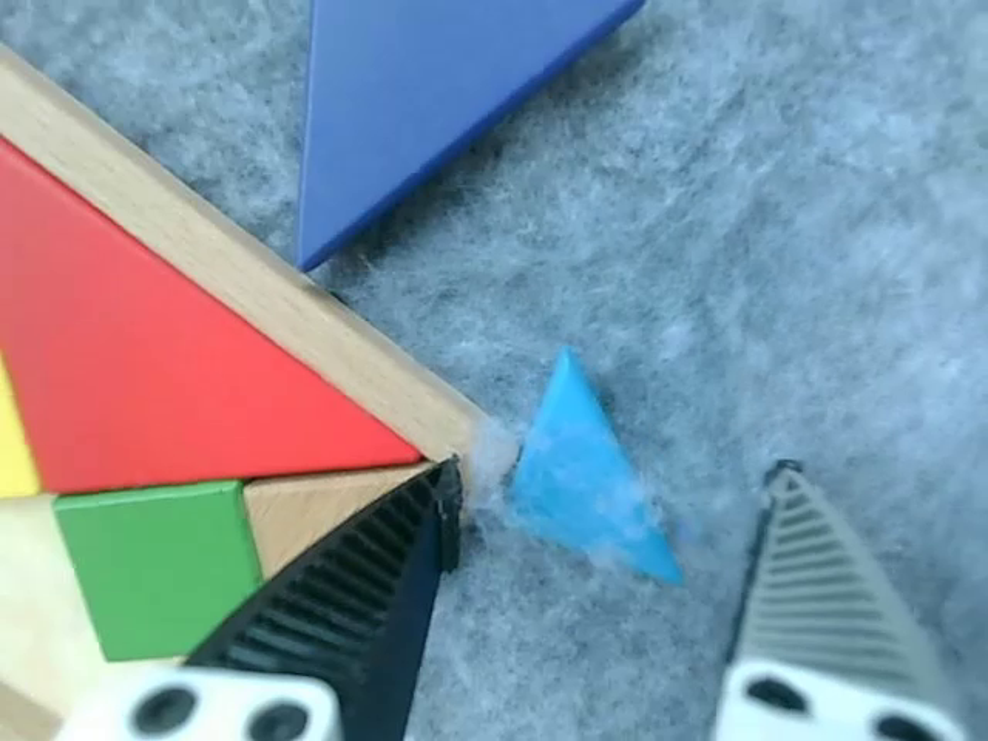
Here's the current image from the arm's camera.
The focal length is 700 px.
> How far should the jaws open to grab the green square at pixel [153, 564]?
3.5 centimeters.
> Estimate how far the dark blue triangle at pixel [433, 93] lies from the small light blue triangle at pixel [582, 462] in the physical scene.
6.3 centimeters.
> What depth would a depth sensor at the camera report for the red triangle at pixel [170, 354]?
11.6 centimeters.
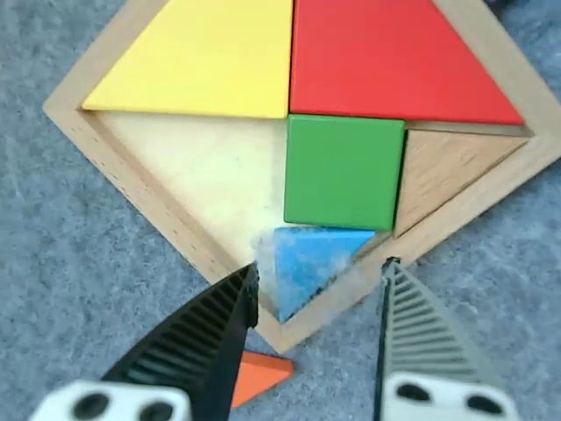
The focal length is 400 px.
> Estimate how far the green square at pixel [344, 170] lies from the yellow triangle at pixel [209, 62] in the physical scene.
5.2 centimeters.
> What depth would a depth sensor at the camera report for the red triangle at pixel [394, 62]?
11.2 centimeters.
